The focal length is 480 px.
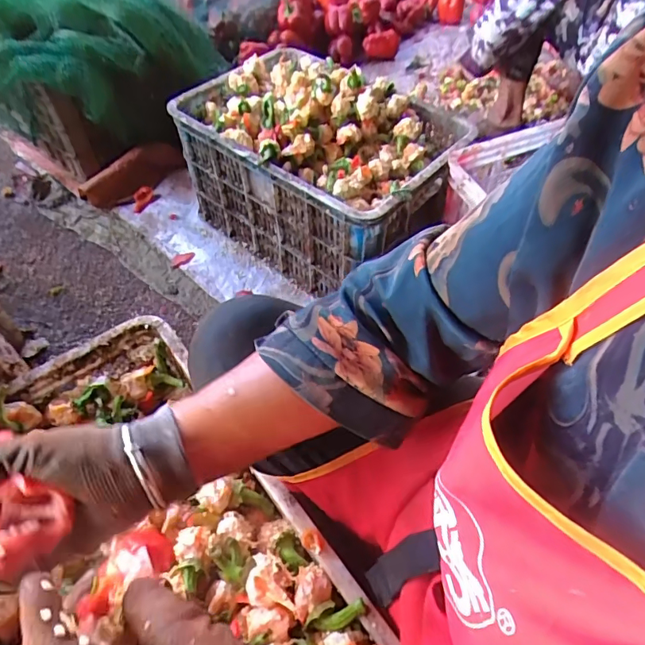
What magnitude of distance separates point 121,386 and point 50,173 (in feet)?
2.981

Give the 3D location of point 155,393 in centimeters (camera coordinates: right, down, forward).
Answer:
(-21.2, 9.0, 61.5)

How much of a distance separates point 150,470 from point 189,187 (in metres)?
1.035

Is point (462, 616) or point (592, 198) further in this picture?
point (462, 616)

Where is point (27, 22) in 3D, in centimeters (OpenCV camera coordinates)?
(-64.9, -66.0, 106.6)

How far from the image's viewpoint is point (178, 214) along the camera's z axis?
1147mm

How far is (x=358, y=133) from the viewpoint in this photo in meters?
0.889

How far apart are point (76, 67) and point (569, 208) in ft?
3.658

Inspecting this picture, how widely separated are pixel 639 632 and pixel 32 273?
1169 millimetres

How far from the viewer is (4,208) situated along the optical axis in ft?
3.972

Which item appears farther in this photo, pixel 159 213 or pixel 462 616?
pixel 159 213

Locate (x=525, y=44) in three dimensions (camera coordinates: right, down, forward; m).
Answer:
(0.467, -0.640, 1.114)

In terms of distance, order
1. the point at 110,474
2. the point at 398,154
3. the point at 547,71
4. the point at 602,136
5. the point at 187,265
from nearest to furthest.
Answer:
the point at 602,136 < the point at 110,474 < the point at 398,154 < the point at 187,265 < the point at 547,71

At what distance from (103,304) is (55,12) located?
0.598 m

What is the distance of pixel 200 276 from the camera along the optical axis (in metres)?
1.026

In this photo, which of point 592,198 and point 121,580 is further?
point 121,580

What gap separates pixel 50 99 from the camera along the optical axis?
104.3cm

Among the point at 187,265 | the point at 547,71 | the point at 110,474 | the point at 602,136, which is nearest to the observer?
the point at 602,136

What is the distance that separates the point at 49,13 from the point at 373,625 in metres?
1.230

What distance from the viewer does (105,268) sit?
1.058 meters

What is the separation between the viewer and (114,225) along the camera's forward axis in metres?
1.134

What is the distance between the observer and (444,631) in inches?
11.88

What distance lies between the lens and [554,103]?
1.363 meters
